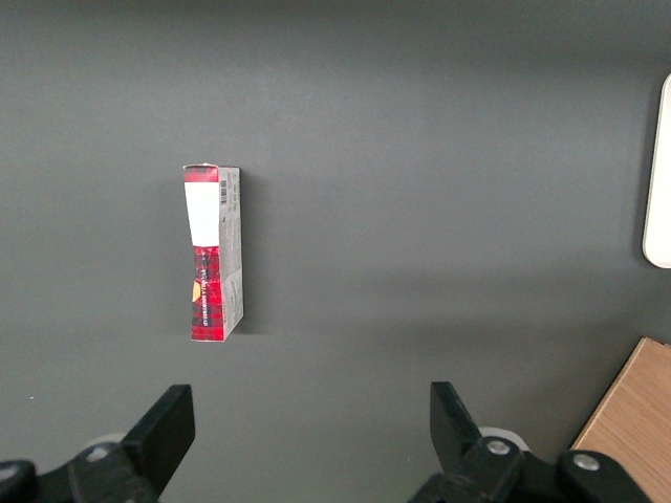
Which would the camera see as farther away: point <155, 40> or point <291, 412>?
point <291, 412>

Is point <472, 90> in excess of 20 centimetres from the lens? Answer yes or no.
Yes.

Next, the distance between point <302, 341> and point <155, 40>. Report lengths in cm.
42.9

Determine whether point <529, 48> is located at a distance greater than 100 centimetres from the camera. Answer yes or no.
No.

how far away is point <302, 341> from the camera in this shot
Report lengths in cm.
57.4

